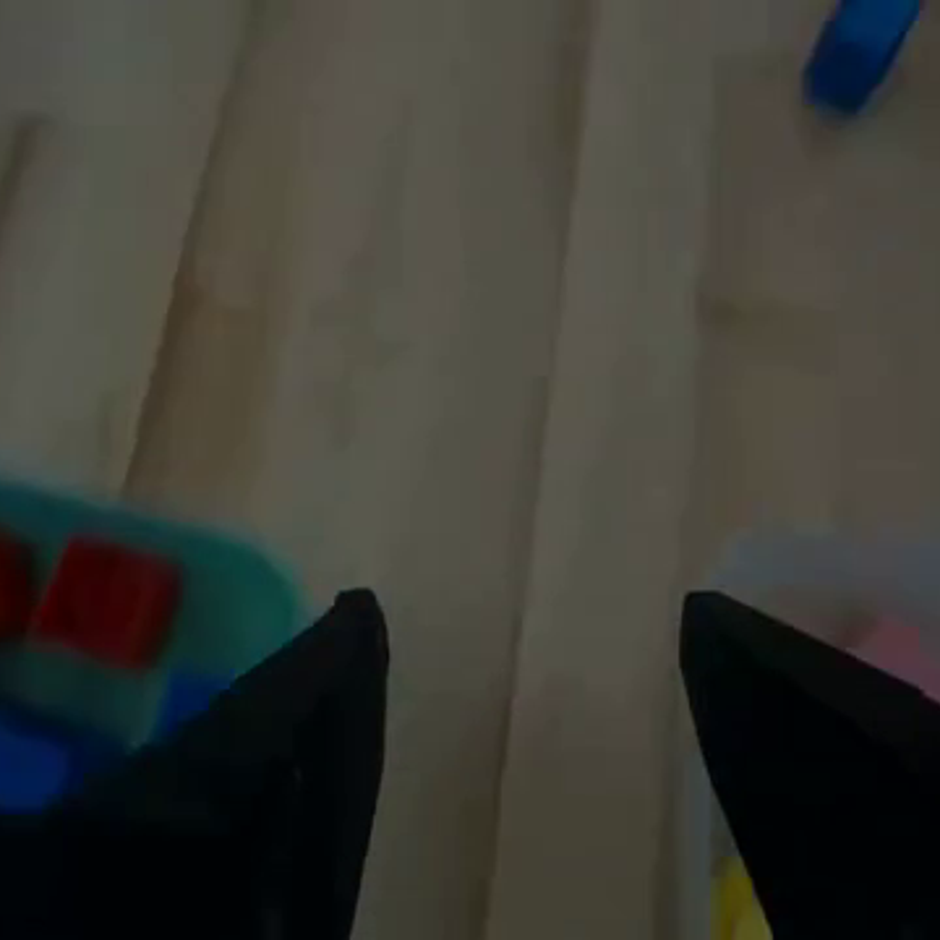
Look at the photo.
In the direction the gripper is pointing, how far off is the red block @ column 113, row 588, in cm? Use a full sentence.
The approach depth from the fingertips to the red block @ column 113, row 588 is about 12.8 cm.
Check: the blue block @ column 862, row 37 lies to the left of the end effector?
nope
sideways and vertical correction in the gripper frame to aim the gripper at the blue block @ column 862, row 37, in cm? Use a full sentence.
In the end effector's frame, pointing the fingers straight at the blue block @ column 862, row 37 calls for a shift of 12.0 cm to the right and 9.7 cm up.
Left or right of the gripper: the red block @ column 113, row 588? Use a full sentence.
Horizontally, the red block @ column 113, row 588 is offset from the gripper to the left.
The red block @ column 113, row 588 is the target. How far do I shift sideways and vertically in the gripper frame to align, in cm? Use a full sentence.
In the gripper frame, pointing the fingers straight at the red block @ column 113, row 588 calls for a shift of 11.5 cm to the left and 6.2 cm down.
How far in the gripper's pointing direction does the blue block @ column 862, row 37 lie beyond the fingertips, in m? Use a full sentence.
The along-axis distance from the fingertips to the blue block @ column 862, row 37 works out to 0.213 m.
